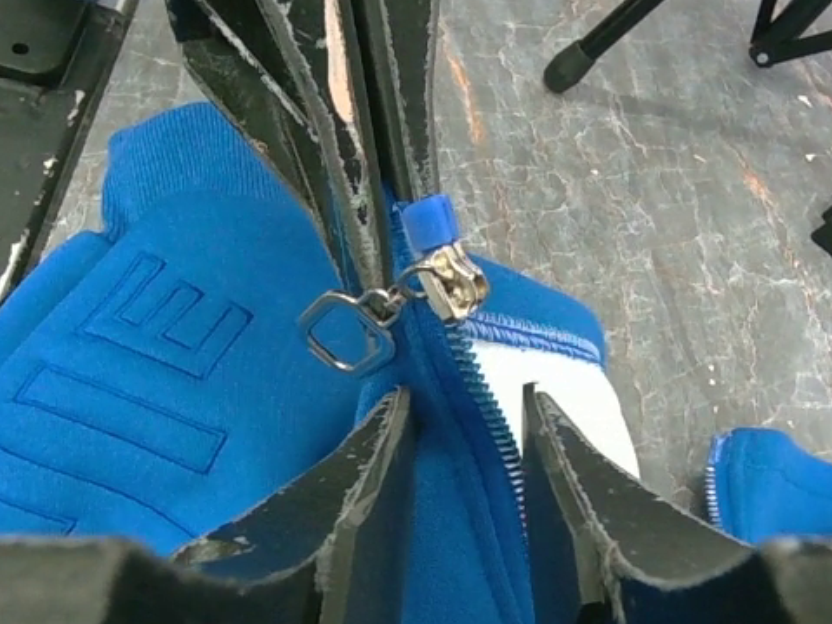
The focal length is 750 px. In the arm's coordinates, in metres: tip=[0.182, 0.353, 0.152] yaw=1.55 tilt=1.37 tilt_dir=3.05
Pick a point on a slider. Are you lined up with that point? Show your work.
Slider: at (443, 280)
Going straight down, the gripper lands at: (332, 538)
Gap right in the picture ≈ -0.015 m (measured parallel to the ground, though from here the point appears right of the landing spot)
Gap up in the picture ≈ 0.010 m
Picture right, in the arm's axes = (cos(yaw), sin(yaw)) = (cos(1.55), sin(1.55)) = (0.021, 1.000)
Picture up, in the arm's axes = (-sin(yaw), cos(yaw)) = (-1.000, 0.021)
Move = gap right × picture right + gap up × picture up = -0.015 × (0.021, 1.000) + 0.010 × (-1.000, 0.021) = (-0.010, -0.015) m
Goal = tip + move = (0.182, 0.353) + (-0.010, -0.015) = (0.172, 0.338) m
Length of the move = √((-0.010)² + (-0.015)²) = 0.018 m
Lined up (within 0.02 m)? 0.018 < 0.02, so yes
